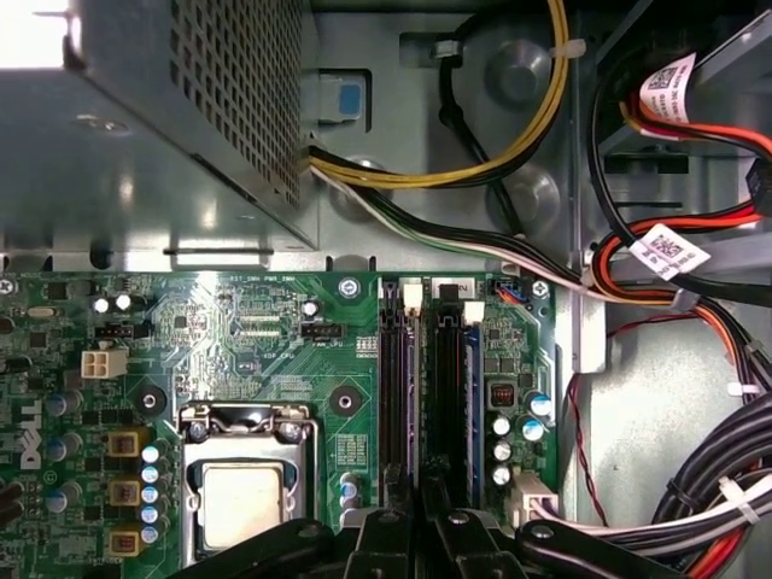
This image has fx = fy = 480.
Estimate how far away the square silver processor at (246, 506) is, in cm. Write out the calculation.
Real size ≈ 3.0 cm
Endpoints: (200, 506), (282, 506)
Size in pixels = 282 - 200 = 82 px
Depth = focal length * real size / size in pixels = 480 * 3.0 / 82 = 17.6 cm
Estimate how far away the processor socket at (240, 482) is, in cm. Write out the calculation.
Real size ≈ 5.0 cm
Endpoints: (182, 484), (318, 481)
Size in pixels = sqrt((318 - 182)^2 + (484 - 481)^2) = 136 px
Depth = focal length * real size / size in pixels = 480 * 5.0 / 136 = 17.6 cm
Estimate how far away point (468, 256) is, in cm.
18.7
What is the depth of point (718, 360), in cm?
19.8
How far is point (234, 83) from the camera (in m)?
0.09
